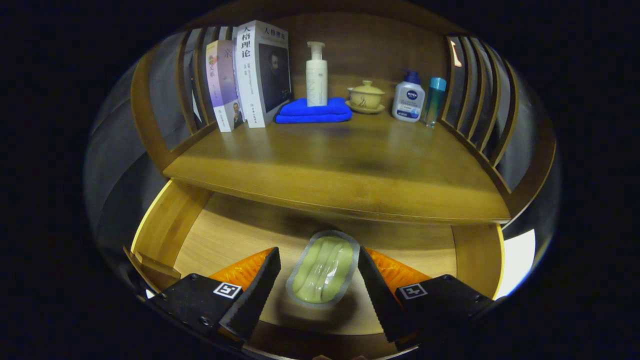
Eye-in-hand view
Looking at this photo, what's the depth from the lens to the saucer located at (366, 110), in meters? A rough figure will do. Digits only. 0.29
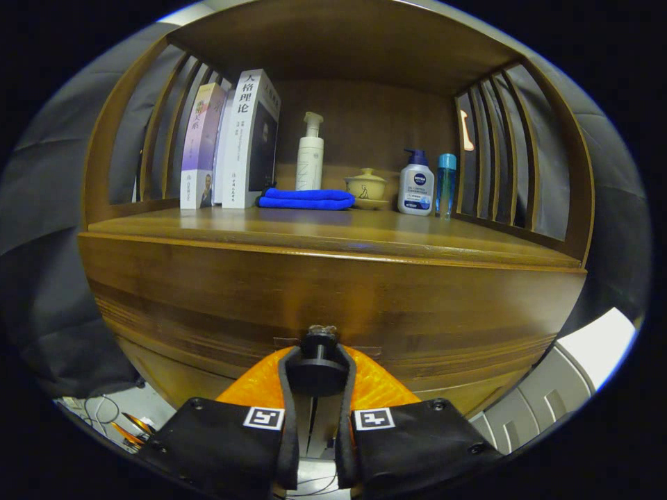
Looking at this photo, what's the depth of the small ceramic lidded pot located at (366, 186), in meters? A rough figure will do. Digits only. 0.36
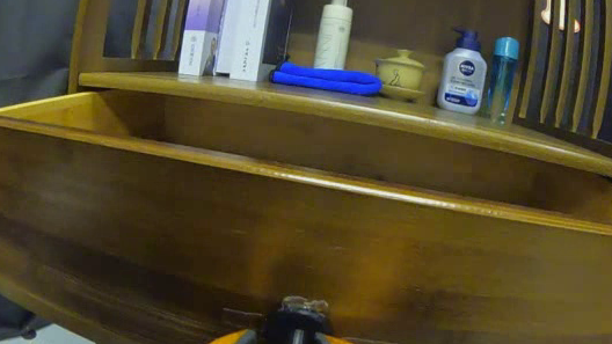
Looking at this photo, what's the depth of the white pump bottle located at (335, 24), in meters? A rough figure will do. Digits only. 0.48
